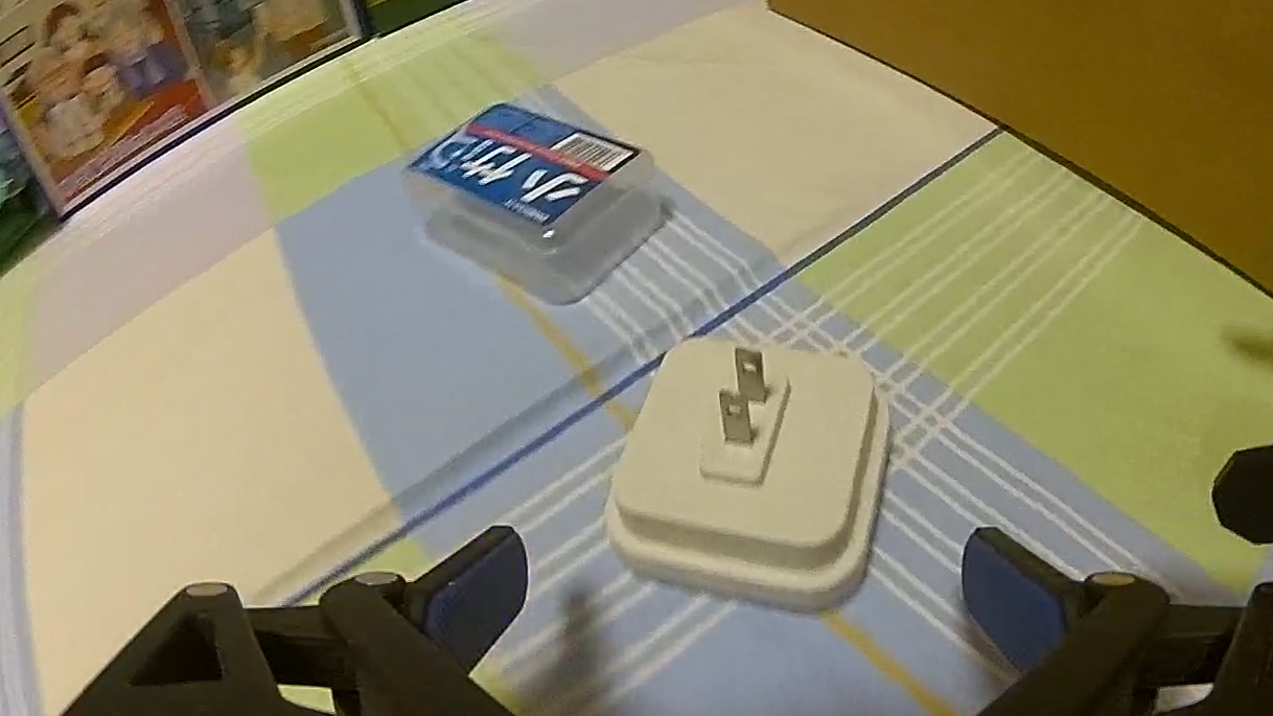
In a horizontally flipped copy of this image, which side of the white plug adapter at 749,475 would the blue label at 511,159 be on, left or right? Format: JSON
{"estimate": "right"}

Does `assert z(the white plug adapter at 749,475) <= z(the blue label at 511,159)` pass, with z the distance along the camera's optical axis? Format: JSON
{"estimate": "yes"}

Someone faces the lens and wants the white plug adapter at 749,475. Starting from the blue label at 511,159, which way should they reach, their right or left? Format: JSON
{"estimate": "left"}

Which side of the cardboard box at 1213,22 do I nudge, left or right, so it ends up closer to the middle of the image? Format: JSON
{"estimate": "right"}

